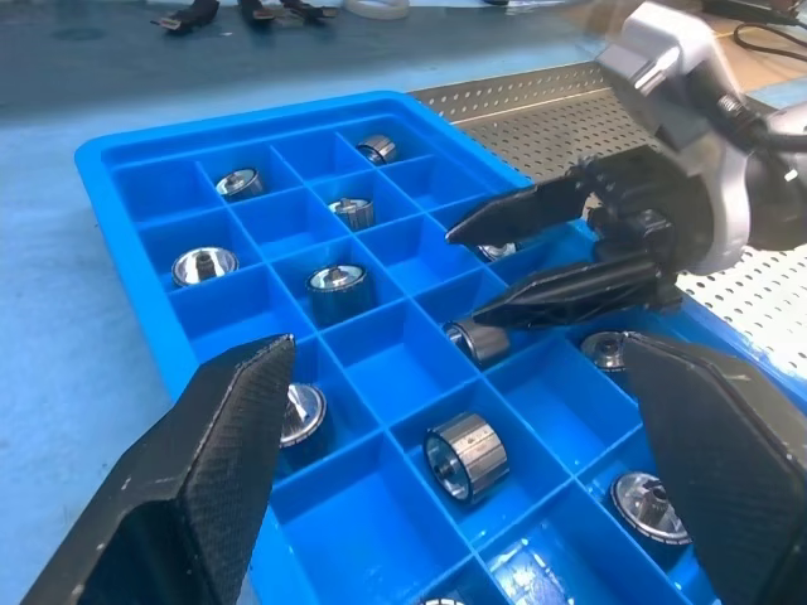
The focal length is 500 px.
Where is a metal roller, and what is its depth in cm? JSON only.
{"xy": [463, 450], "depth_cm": 19.7}
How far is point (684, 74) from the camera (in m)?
0.175
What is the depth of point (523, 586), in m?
0.189
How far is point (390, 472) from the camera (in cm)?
20.3
